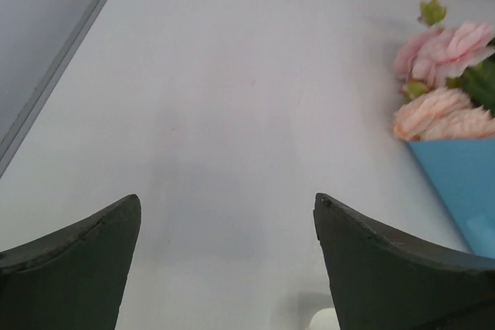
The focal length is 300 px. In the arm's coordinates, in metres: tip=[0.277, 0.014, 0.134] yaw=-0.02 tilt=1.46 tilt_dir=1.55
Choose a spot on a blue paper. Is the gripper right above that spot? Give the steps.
Blue paper: pixel (469, 166)
Going straight down, the gripper lands at: (223, 265)
Error right in the image ≈ 0.220 m
Error up in the image ≈ 0.076 m
Image right, in the arm's axes = (cos(yaw), sin(yaw)) = (cos(-0.02), sin(-0.02)) = (1.000, -0.020)
Image up, in the arm's axes = (-sin(yaw), cos(yaw)) = (0.020, 1.000)
Move = error right * image right + error up * image up = 0.220 * (1.000, -0.020) + 0.076 * (0.020, 1.000) = (0.222, 0.072) m
Goal = tip + move = (0.277, 0.014) + (0.222, 0.072) = (0.499, 0.086) m
Length of the move = sqrt(0.222^2 + 0.072^2) = 0.233 m
Lined up (within 0.02 m)? 0.233 >= 0.02, so no
